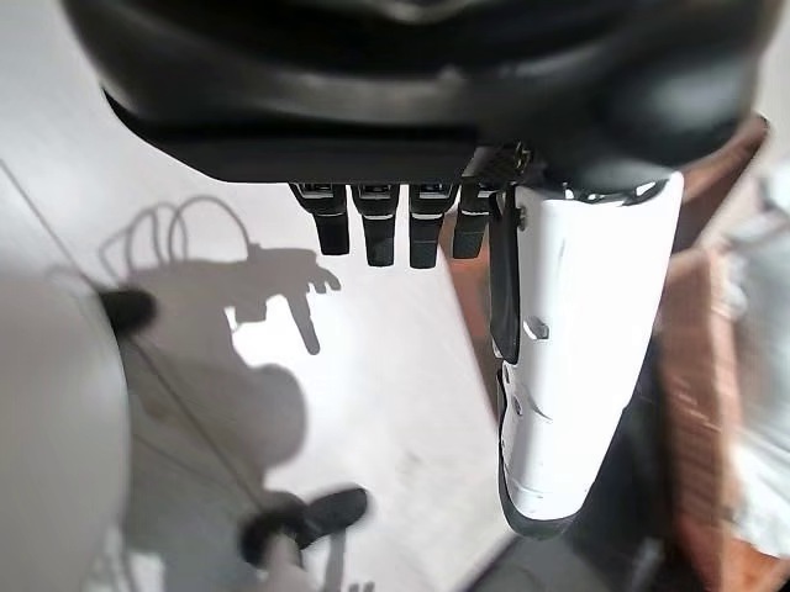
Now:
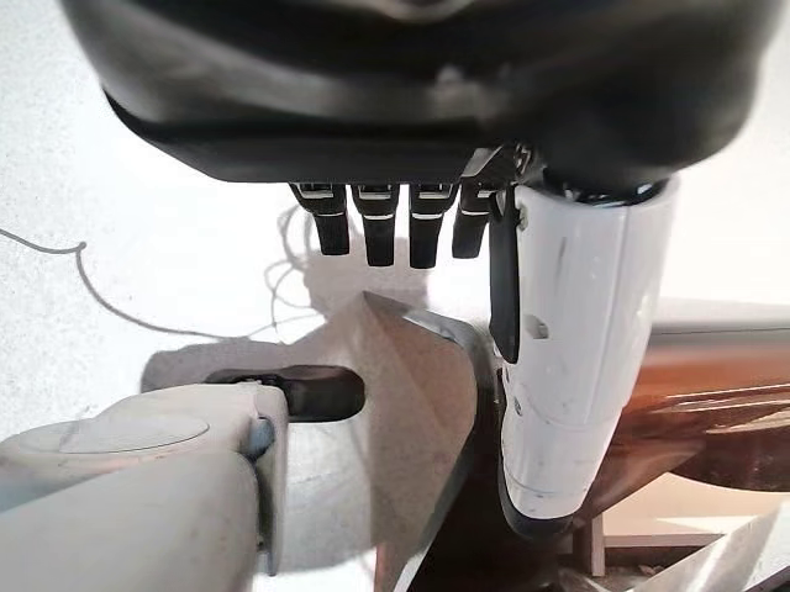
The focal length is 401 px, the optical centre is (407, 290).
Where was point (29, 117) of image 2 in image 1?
[115, 159]
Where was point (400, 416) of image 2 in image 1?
[481, 287]
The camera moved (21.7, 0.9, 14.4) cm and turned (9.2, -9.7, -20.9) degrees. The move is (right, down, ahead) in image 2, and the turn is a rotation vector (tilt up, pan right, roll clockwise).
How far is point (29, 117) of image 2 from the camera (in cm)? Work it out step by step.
Match in image 1: (115, 159)
Lens distortion: small
With the camera's turn undone = (115, 159) rotated by (-9.2, 9.7, 20.9) degrees = (263, 164)
Parallax in x = 263 - 29 = 234 px
Pixels from centre = 263 - 407 = -144 px
Depth = (focal length * move right - pixels from centre * move ahead) / parallax = (401 * 21.7 - (-144) * 14.4) / 234 = (8701.7 - (-2073.6)) / 234 = 10775.3 / 234 = 46.0 cm
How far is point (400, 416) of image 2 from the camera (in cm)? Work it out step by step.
Match in image 1: (481, 287)
Lens distortion: small
With the camera's turn undone = (481, 287) rotated by (-9.2, 9.7, 20.9) degrees = (539, 393)
Parallax in x = 539 - 400 = 139 px
Pixels from centre = 539 - 407 = 132 px
Depth = (focal length * move right - pixels from centre * move ahead) / parallax = (401 * 21.7 - 132 * 14.4) / 139 = (8701.7 - 1900.8) / 139 = 6800.9 / 139 = 48.9 cm
